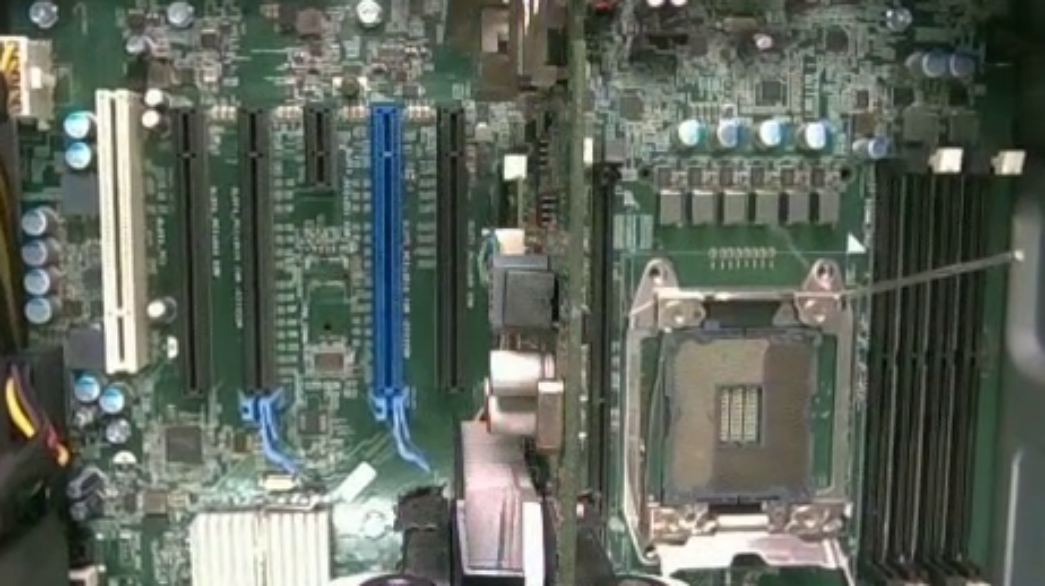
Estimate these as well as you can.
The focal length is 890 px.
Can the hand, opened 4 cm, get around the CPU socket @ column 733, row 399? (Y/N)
N.
